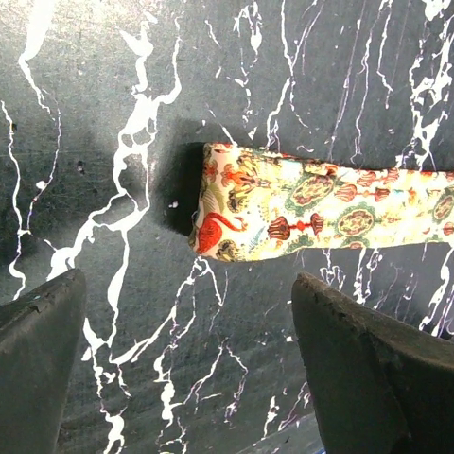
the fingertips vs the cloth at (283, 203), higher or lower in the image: lower
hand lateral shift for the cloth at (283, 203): 4.1 cm to the right
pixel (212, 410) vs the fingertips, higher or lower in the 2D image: lower
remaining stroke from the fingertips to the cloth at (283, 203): 4.1 cm
